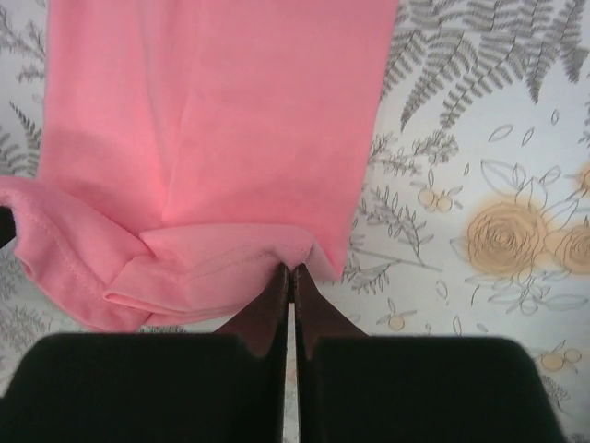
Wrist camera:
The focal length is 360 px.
Q: Could you estimate how far the point at 339,205 is from the camera (cm)? Tell me briefly.
A: Looks like 20.5 centimeters.
Q: What's the camera's distance to the point at 383,146 (cm)? Tell me briefly.
A: It's 20.1 centimeters away.
Q: Please identify which of the point at 274,321 and the point at 453,238 is nearest the camera. Tell me briefly.
A: The point at 274,321 is the nearer one.
